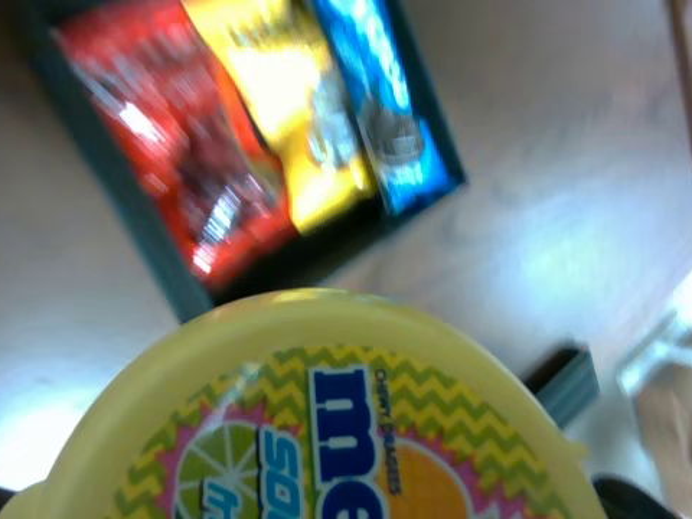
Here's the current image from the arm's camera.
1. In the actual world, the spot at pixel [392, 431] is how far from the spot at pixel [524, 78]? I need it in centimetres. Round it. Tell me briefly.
They're about 48 cm apart.
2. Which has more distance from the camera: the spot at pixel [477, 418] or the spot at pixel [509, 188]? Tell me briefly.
My answer is the spot at pixel [509, 188].
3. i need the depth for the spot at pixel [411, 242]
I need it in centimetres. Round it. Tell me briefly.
40 cm, roughly.
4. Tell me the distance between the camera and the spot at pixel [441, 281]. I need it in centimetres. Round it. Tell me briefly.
42 cm from the camera.
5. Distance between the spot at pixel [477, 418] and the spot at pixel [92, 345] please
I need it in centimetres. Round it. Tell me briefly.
It comes to 25 cm.
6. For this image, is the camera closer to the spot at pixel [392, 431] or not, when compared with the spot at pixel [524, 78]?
Yes
